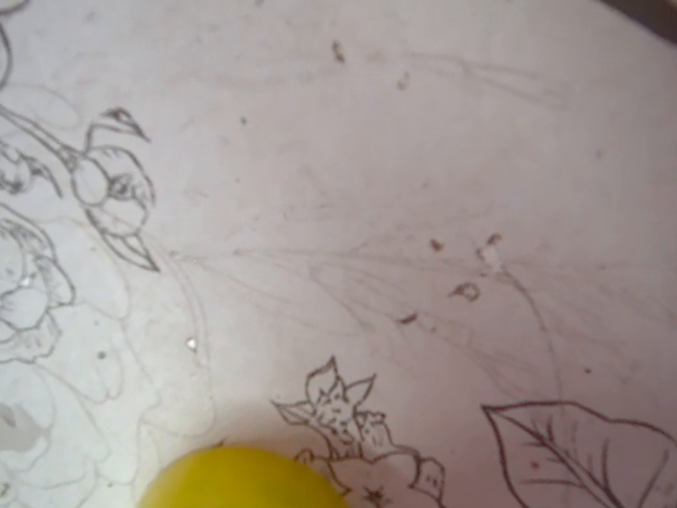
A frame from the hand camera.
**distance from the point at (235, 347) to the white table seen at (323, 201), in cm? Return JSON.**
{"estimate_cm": 2.9}

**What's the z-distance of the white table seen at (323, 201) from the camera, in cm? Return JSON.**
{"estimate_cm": 8.6}

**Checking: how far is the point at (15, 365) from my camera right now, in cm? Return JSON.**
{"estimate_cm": 9.5}

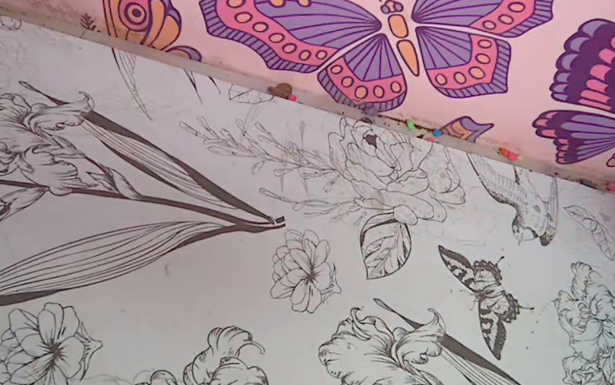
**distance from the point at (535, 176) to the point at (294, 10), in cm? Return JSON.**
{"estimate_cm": 29.9}

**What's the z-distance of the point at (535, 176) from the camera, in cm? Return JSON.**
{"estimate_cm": 53.5}

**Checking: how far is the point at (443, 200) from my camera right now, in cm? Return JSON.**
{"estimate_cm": 47.8}

